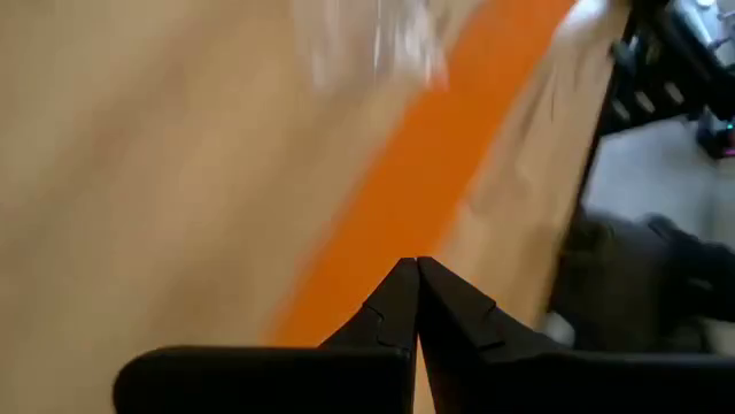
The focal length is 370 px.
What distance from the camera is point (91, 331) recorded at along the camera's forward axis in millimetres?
228

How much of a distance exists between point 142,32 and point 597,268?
49.0 centimetres

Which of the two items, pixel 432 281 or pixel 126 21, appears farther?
pixel 126 21

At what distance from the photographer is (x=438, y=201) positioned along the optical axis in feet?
1.191

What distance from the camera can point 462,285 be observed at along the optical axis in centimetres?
8.3

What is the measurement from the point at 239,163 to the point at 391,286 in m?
0.231

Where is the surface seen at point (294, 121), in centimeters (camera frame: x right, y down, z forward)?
(-6.3, -7.4, 30.7)

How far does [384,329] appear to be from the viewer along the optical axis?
0.064 metres

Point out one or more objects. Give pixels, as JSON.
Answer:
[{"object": "orange band", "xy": [425, 184]}]

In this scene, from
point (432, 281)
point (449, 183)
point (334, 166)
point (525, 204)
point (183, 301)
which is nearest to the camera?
point (432, 281)

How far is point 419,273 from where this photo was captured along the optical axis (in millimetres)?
92

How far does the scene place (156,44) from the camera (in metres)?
0.264

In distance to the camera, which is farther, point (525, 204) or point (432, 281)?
point (525, 204)

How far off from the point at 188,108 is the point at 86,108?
0.201 feet

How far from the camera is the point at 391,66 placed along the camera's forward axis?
356mm

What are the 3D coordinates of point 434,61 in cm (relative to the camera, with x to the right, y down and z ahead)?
(6.6, -15.4, 38.2)

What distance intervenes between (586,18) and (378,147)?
16.41 inches

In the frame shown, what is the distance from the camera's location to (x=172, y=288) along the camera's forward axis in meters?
0.252
